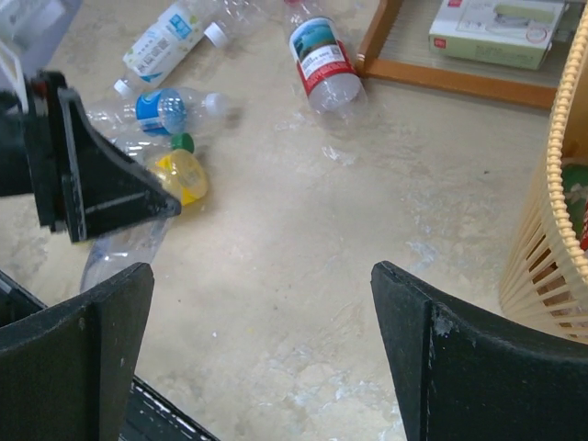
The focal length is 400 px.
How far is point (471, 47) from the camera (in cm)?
40.6
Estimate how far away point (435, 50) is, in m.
0.433
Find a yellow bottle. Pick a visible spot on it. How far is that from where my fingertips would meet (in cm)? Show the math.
Where the fingertips would meet: pixel (261, 268), depth ≈ 15.0 cm
Yellow bottle: pixel (175, 167), depth ≈ 48.0 cm
Ahead = object depth − fingertip depth = 48.0 − 15.0 = 33.0 cm
Right of the fingertips ≈ -10.7 cm
Down from the fingertips ≈ -8.6 cm
Distance = √(ahead² + right² + down²) = √(33.0² + (-10.7)² + (-8.6)²) = 35.7 cm
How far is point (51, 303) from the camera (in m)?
0.593
